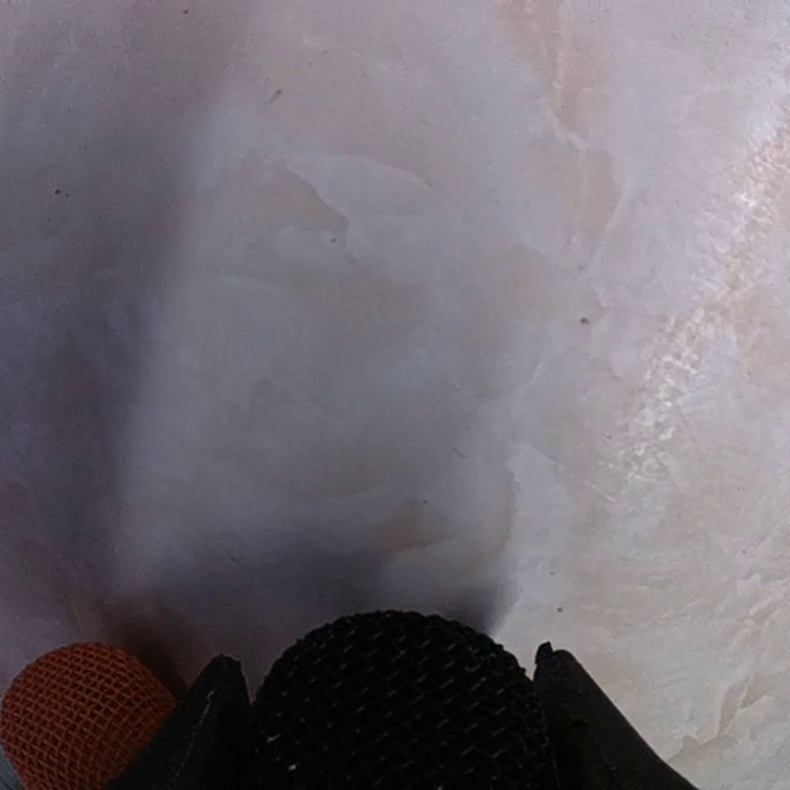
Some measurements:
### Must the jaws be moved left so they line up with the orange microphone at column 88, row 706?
Yes

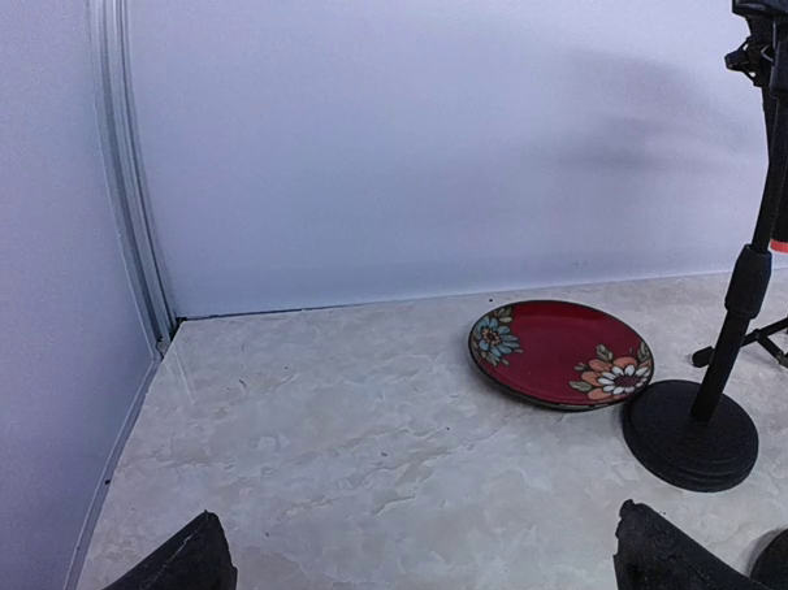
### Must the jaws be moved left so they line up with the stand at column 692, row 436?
No

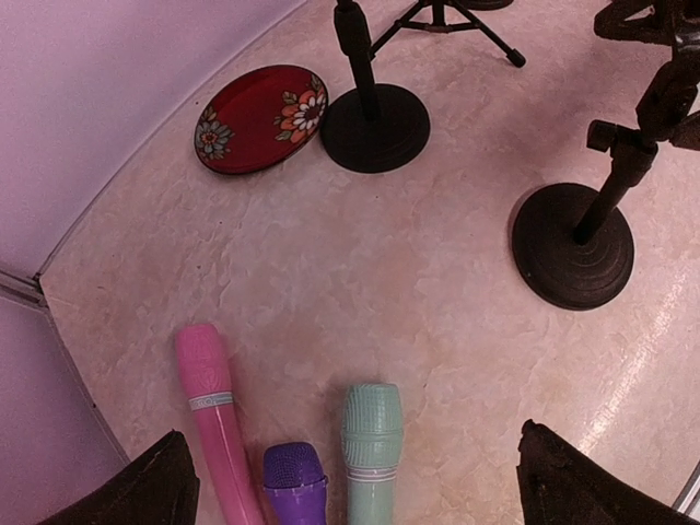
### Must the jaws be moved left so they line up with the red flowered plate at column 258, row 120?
Yes

